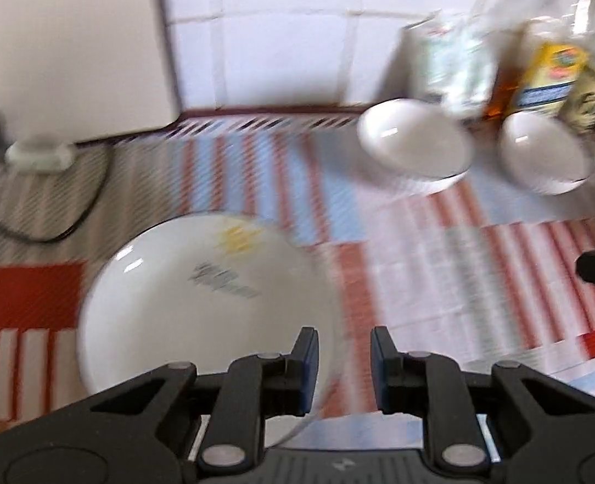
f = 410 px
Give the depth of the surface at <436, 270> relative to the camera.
38.0cm
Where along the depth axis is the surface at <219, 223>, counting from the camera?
34.4cm
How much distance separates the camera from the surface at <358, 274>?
37.4cm
